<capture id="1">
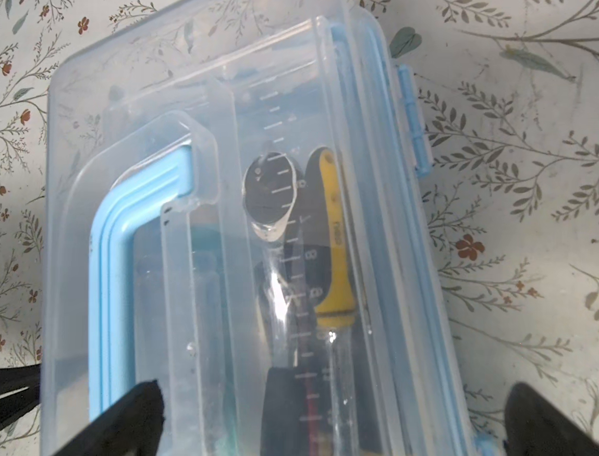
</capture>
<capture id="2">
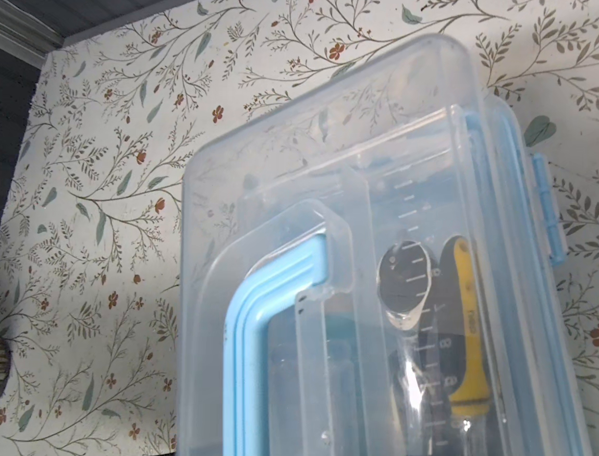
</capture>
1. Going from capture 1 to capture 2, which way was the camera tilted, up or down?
Up.
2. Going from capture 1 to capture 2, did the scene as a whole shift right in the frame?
Yes.
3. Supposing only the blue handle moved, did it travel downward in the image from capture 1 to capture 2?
Yes.
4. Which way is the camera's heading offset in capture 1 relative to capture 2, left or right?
Right.
